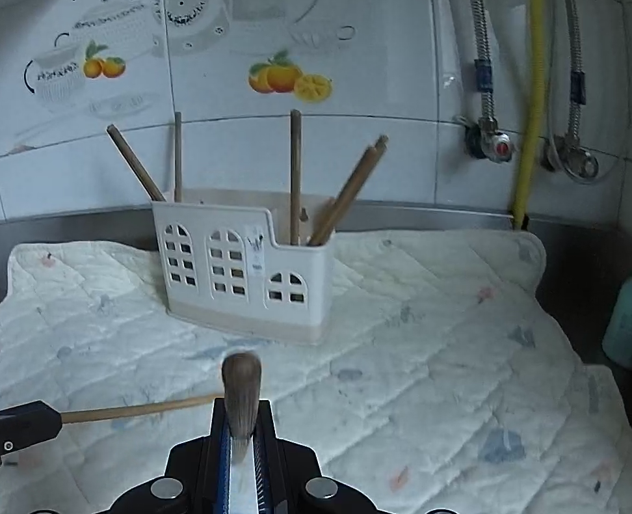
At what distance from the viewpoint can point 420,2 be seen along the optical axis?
0.41 metres

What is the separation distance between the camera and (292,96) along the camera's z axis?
46.4 centimetres

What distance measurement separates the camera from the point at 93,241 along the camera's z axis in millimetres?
506

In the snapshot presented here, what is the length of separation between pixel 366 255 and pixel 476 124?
0.23 m

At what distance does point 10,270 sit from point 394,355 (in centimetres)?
57.6

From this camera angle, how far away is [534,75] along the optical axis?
41.1 centimetres

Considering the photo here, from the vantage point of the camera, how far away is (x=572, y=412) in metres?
0.30

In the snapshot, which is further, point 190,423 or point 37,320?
point 37,320

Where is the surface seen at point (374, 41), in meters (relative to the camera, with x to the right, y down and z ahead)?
(0.082, -0.261, 0.437)

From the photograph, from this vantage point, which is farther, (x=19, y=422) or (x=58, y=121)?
(x=58, y=121)

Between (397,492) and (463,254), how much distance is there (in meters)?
0.33

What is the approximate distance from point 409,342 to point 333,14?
15.27 inches

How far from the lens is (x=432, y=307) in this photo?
48.2cm

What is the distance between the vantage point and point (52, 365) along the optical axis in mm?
345

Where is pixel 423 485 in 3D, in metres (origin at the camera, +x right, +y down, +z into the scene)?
(0.084, 0.156, 0.245)

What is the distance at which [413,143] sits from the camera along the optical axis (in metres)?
0.48

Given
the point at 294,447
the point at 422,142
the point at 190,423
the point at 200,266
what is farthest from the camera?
the point at 422,142

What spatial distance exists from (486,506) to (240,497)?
17.4 cm

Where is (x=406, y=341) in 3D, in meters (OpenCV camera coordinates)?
(0.098, 0.087, 0.414)

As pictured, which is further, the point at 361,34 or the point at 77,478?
the point at 361,34

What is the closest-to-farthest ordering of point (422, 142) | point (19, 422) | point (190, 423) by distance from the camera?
1. point (19, 422)
2. point (190, 423)
3. point (422, 142)

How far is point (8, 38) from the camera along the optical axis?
1.321 ft

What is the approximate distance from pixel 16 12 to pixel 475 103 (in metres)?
0.65
